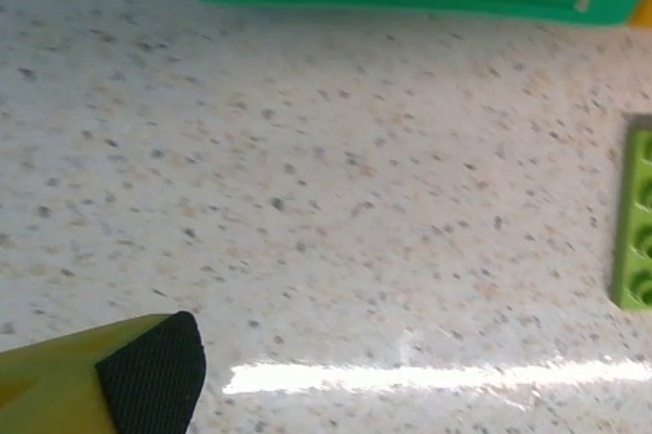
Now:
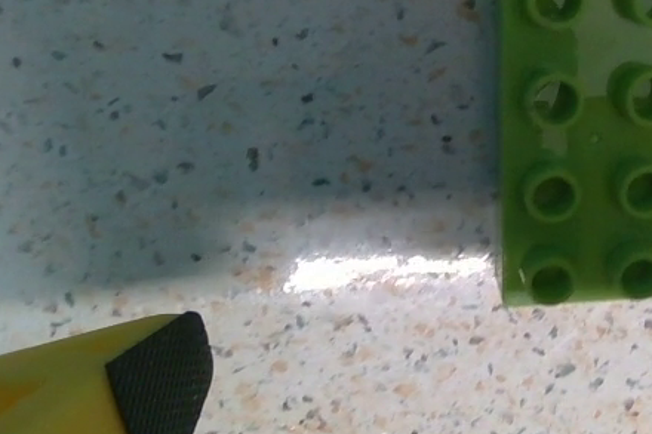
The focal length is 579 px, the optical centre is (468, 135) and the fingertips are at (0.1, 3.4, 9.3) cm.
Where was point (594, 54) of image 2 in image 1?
out of view
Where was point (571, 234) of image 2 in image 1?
out of view
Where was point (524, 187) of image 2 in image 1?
[641, 243]
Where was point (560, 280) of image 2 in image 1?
out of view
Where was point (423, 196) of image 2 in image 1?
[578, 249]
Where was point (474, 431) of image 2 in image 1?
[586, 397]
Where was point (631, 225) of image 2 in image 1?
out of view
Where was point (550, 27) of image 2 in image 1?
out of view
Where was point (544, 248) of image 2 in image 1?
[649, 276]
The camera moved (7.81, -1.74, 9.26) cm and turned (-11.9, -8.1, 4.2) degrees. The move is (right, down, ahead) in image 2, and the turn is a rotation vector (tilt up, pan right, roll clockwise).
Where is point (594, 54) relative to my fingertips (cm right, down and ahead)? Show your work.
Match in image 1: out of view, so can't triangulate
Depth by eye ≈ 9.5 cm
Right of the camera = (x - centre x) × depth / focal length = (594 - 468) × 9.5 / 579 = 2.1 cm
Down from the camera = (y - centre y) × depth / focal length = (54 - 135) × 9.5 / 579 = -1.3 cm
From the fingertips = (right, down, depth) - fingertips = (2.1, -1.3, 9.5) - (0.1, 3.4, 9.3) = (2.0, -4.7, 0.2) cm
Between the fingers? no
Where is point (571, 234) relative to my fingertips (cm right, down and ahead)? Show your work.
Match in image 1: out of view, so can't triangulate
Depth by eye ≈ 10.2 cm
Right of the camera = (x - centre x) × depth / focal length = (571 - 468) × 10.2 / 579 = 1.8 cm
Down from the camera = (y - centre y) × depth / focal length = (234 - 135) × 10.2 / 579 = 1.7 cm
From the fingertips = (right, down, depth) - fingertips = (1.8, 1.7, 10.2) - (0.1, 3.4, 9.3) = (1.7, -1.7, 0.9) cm
Between the fingers? no
